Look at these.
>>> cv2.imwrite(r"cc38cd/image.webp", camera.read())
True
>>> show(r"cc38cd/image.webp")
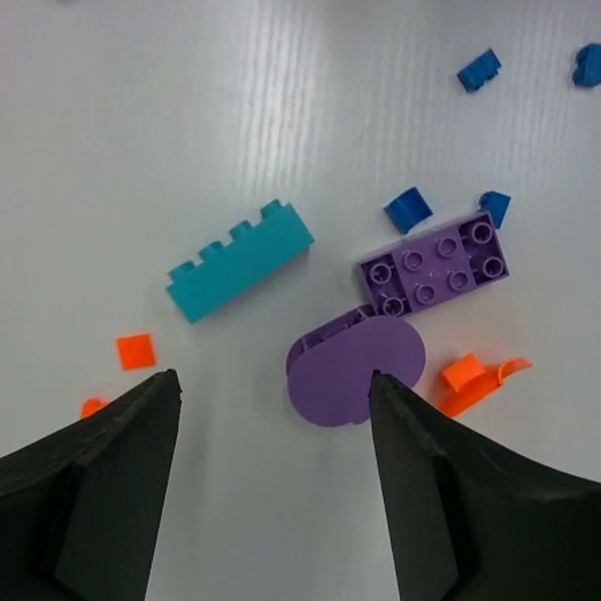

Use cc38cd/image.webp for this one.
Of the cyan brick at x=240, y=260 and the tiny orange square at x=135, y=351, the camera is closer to the cyan brick.
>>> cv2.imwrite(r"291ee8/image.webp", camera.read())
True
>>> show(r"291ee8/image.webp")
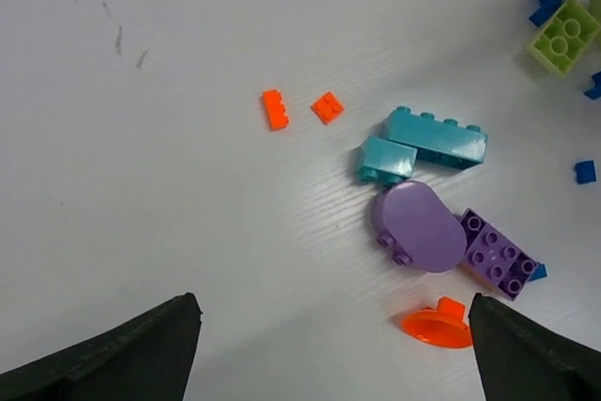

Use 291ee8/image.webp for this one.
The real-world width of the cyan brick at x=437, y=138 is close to 1in.
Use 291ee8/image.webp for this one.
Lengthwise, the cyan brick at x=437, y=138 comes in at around 3in.
